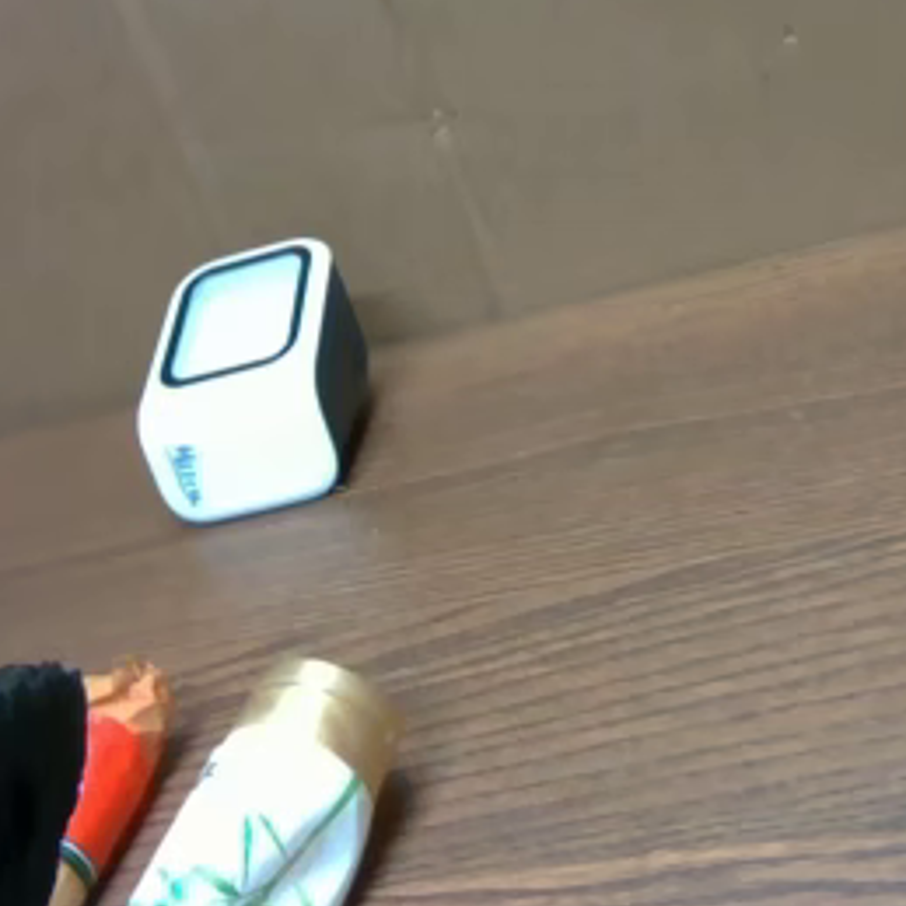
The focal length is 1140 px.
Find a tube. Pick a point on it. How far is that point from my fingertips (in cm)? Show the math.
Where the fingertips would meet: pixel (616, 730), depth ≈ 9.5 cm
Tube: pixel (246, 883), depth ≈ 28.3 cm
Forward = object depth − fingertip depth = 28.3 − 9.5 = 18.8 cm
Right of the fingertips ≈ -9.3 cm
Down from the fingertips ≈ 10.8 cm
Straight-line distance = √(forward² + right² + down²) = √(18.8² + (-9.3)² + 10.8²) = 23.6 cm
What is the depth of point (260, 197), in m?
0.651
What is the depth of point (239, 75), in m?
0.620
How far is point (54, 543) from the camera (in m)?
0.565
